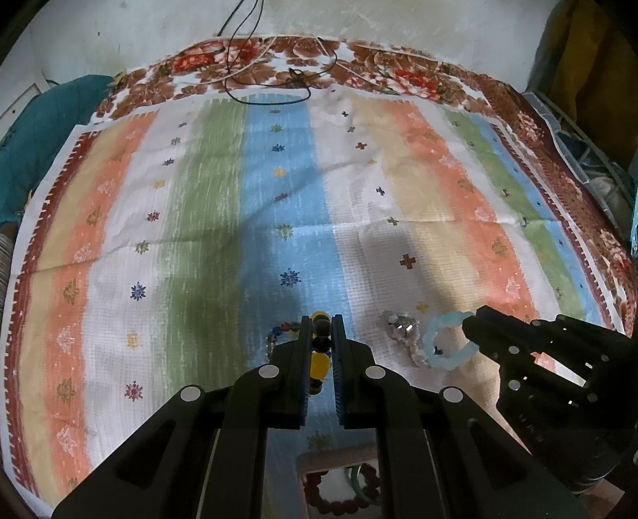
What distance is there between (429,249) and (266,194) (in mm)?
230

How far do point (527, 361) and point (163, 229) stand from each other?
383 mm

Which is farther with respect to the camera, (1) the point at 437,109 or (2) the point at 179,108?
(1) the point at 437,109

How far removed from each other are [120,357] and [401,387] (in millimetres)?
283

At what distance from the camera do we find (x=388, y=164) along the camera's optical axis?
0.385m

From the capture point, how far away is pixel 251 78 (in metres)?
0.513

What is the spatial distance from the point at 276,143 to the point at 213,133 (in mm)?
126

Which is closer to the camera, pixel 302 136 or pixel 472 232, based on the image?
pixel 472 232

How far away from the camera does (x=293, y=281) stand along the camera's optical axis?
27.3cm

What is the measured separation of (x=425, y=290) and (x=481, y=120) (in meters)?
0.682

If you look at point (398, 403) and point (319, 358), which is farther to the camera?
point (319, 358)

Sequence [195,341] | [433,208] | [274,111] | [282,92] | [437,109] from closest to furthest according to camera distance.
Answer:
[195,341] → [433,208] → [274,111] → [282,92] → [437,109]

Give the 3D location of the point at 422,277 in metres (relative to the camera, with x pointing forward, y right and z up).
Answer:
(0.288, 0.125, -0.021)

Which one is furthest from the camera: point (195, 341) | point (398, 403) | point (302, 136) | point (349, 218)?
point (302, 136)

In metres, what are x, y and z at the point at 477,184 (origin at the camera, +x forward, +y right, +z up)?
(0.410, 0.312, 0.148)

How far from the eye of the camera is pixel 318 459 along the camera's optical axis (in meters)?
0.167

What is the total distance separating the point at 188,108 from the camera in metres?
0.432

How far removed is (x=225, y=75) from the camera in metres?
0.503

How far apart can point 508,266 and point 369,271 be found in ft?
0.806

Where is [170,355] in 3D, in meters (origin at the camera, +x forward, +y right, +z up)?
(0.211, -0.151, -0.097)

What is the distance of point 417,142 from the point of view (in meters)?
0.443

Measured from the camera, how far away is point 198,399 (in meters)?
0.062

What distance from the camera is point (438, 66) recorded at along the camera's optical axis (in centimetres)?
64.6
